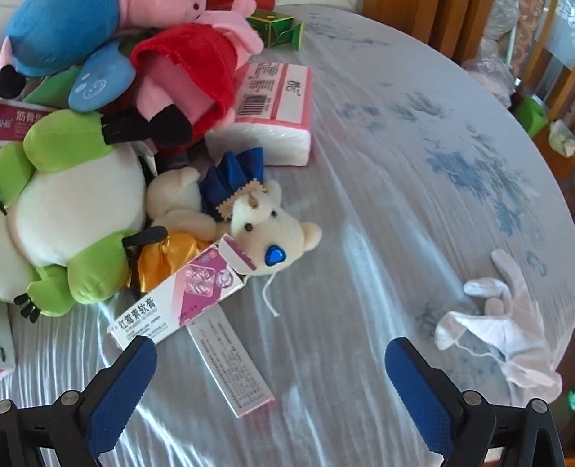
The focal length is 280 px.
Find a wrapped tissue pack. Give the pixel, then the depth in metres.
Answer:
[273, 108], 0.206 metres

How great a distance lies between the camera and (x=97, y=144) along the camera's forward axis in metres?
0.14

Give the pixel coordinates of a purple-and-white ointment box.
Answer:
(183,297)

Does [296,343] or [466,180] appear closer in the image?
[296,343]

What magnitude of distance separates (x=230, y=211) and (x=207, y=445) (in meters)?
0.16

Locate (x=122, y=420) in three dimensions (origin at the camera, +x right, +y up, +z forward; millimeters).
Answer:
(-54, -60, 63)

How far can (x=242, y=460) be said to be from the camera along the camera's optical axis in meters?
0.13

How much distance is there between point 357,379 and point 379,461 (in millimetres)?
62

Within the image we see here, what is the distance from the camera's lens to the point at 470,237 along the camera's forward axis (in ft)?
0.68

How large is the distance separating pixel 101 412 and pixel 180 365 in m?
0.11

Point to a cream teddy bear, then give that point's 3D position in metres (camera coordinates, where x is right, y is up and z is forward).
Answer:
(264, 220), at (-0.014, 0.008, 0.166)

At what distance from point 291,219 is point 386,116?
0.20 metres

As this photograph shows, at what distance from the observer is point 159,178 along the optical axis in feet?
0.60

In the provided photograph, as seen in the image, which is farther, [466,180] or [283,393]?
[466,180]

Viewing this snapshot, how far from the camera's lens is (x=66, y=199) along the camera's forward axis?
12.9cm

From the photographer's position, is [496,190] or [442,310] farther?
[496,190]

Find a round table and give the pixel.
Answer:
(390, 202)

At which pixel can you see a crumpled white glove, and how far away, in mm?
[502, 324], 143 mm

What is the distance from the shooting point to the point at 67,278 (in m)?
0.15

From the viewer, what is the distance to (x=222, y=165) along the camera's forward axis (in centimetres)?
19.8

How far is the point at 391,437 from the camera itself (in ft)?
0.44

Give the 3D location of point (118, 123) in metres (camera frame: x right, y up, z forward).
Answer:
(-0.107, 0.074, 0.144)
